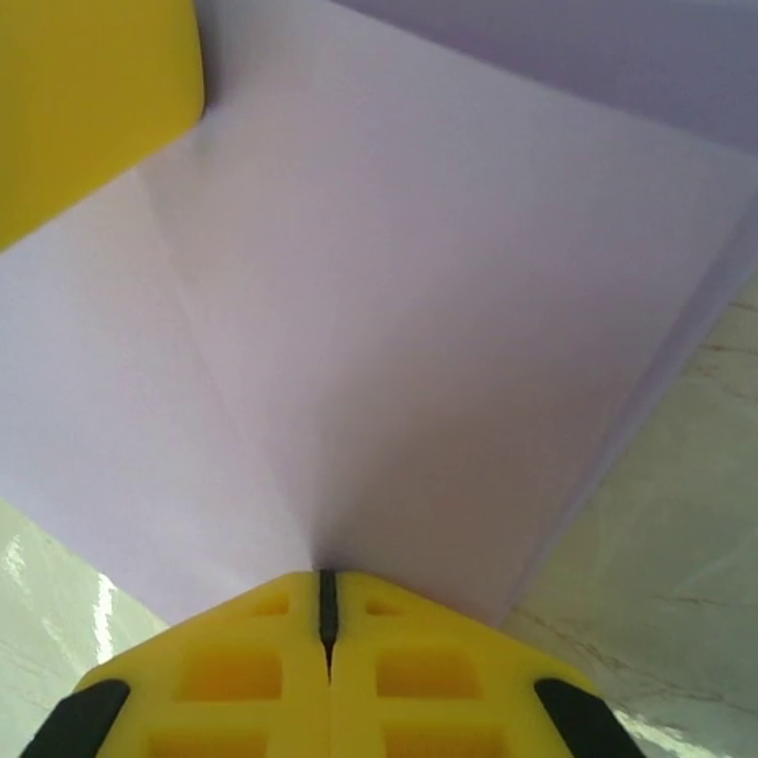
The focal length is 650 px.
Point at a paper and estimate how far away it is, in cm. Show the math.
Position in the image: (369, 324)
Endpoints: (212, 109), (645, 412)
Apparent size = sqrt((645 - 212)**2 + (412 - 109)**2) = 528 px
Real size ~ 5.9 cm
Distance = focal length * real size / apparent size = 650 * 5.9 / 528 = 7.3 cm
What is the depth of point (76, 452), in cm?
11.4
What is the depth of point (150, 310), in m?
0.093
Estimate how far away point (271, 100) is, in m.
0.073
